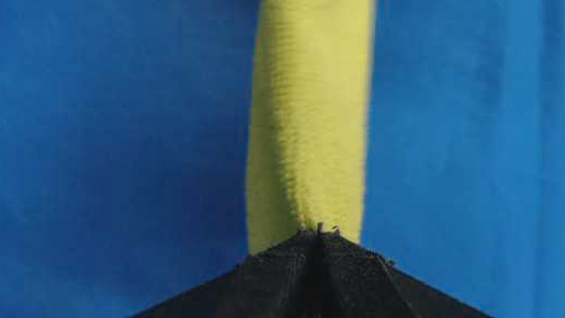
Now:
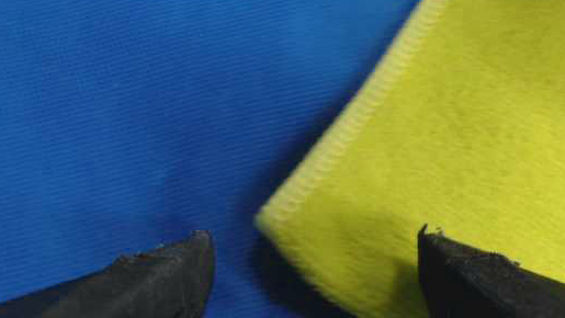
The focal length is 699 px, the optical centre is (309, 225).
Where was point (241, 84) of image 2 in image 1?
out of view
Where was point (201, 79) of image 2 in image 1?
out of view
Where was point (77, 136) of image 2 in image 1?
out of view
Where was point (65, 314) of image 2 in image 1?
on the gripper
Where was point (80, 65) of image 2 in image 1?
out of view
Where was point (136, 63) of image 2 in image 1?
out of view
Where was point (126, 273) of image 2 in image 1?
on the gripper
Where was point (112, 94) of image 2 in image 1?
out of view
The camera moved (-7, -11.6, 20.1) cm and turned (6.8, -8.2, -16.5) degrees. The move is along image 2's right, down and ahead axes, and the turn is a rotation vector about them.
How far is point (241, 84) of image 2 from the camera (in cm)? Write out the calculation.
Same point in image 1: out of view, so can't triangulate
Depth ≈ 17.4 cm
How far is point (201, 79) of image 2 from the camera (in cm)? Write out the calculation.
Same point in image 1: out of view, so can't triangulate
Depth ≈ 17.5 cm
